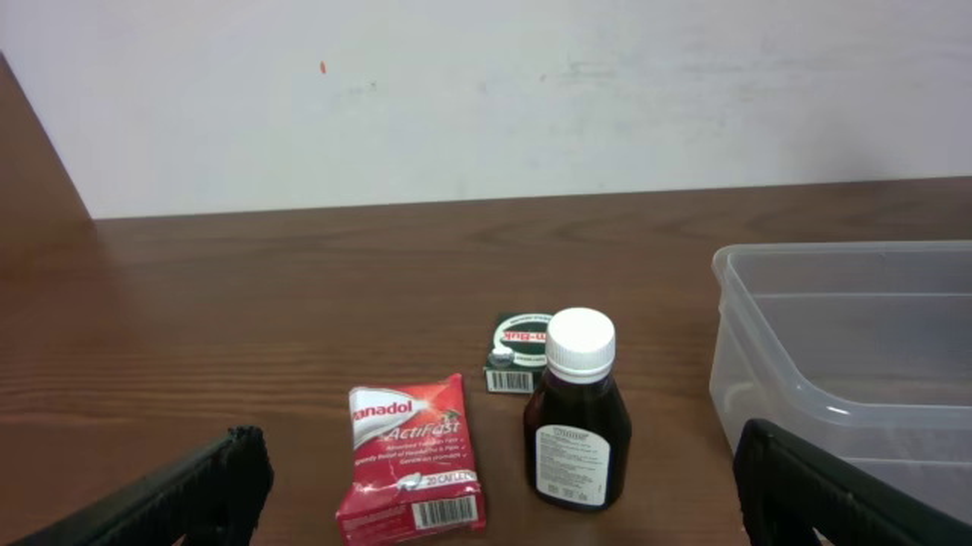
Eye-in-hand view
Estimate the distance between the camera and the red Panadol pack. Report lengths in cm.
23.7 cm

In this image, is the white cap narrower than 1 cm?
no

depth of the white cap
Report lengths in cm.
21.4 cm

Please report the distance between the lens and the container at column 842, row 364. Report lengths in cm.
32.4 cm

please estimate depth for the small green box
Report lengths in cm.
32.5 cm

